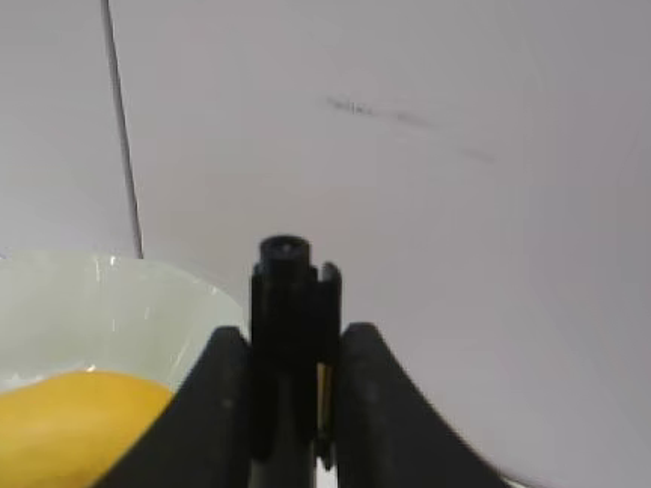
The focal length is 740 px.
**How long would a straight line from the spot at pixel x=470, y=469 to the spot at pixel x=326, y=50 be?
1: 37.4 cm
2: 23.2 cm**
2: 23.2 cm

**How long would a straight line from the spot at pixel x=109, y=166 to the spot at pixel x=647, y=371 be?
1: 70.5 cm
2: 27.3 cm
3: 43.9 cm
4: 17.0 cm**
2: 27.3 cm

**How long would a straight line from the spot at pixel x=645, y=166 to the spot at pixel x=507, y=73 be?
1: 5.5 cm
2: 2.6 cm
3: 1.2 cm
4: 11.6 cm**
1: 5.5 cm

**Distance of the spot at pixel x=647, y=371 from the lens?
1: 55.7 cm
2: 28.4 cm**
2: 28.4 cm

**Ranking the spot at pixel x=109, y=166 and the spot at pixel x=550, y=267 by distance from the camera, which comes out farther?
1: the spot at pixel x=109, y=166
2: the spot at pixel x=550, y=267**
1: the spot at pixel x=109, y=166

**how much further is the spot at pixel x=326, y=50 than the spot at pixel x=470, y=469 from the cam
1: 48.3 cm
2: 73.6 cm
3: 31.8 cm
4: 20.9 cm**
4: 20.9 cm

